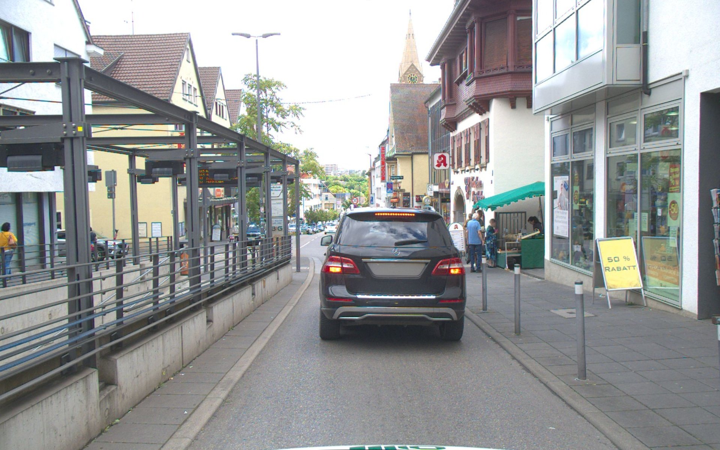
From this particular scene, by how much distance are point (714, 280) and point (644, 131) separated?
2.81 meters

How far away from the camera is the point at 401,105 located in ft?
196

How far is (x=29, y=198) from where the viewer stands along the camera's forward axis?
858 inches

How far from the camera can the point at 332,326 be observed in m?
7.83

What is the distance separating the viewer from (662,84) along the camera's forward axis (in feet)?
31.7

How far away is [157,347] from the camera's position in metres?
5.39

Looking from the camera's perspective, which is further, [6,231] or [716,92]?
[6,231]

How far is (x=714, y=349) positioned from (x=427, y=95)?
55.4 metres

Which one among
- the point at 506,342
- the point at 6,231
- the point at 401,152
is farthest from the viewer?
the point at 401,152

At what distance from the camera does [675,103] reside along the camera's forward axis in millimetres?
9304

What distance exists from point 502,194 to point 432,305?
12909mm

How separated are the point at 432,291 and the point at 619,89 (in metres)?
5.89

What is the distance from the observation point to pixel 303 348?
7569 mm

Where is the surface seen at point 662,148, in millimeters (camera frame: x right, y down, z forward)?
(4739, -1110, 9663)

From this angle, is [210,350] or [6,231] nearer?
[210,350]

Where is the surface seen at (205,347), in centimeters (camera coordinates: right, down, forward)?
(-186, 139, 703)

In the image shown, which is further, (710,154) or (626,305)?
(626,305)

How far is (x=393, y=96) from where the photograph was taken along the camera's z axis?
60281mm

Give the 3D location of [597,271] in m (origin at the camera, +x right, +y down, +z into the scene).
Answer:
(4.09, 0.85, 10.70)

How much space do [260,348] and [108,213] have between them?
1332 inches

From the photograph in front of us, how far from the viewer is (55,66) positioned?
431cm

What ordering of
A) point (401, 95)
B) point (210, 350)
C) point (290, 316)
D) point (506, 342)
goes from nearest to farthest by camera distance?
point (210, 350) < point (506, 342) < point (290, 316) < point (401, 95)

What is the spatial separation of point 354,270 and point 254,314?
11.0ft
